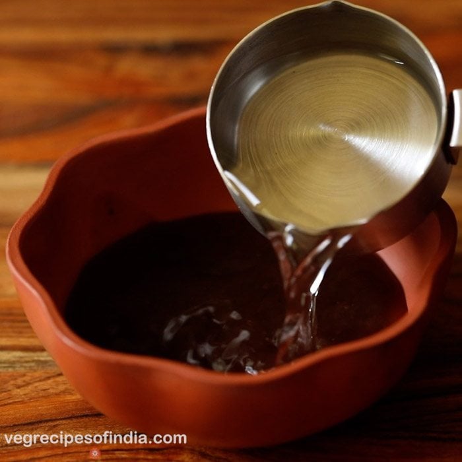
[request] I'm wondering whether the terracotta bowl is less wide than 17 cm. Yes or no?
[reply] Yes
